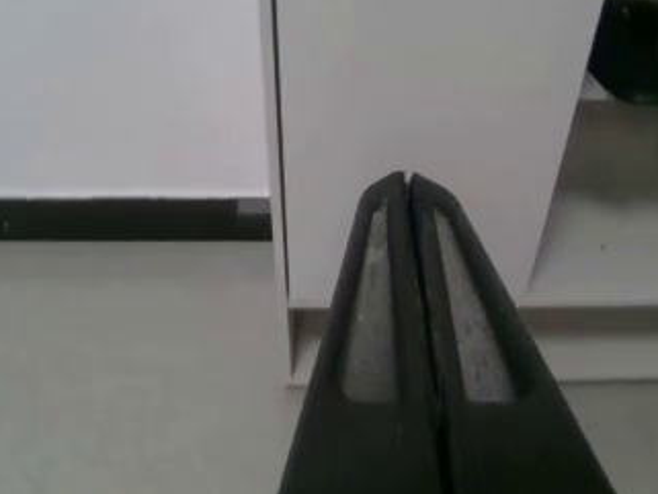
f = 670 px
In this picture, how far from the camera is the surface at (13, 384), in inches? 30.2 inches
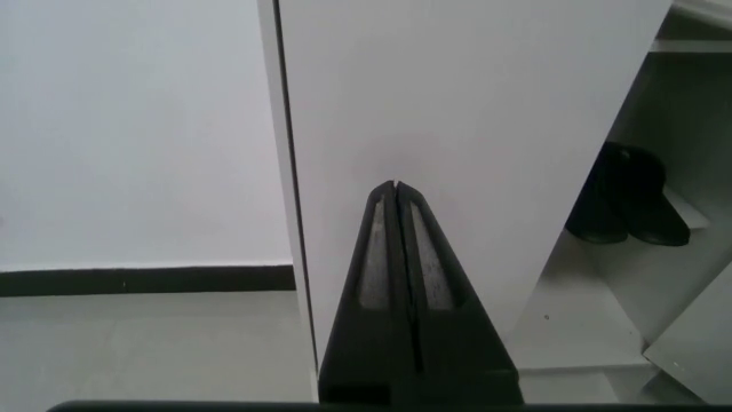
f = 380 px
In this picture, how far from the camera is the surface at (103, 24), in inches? 17.4 inches
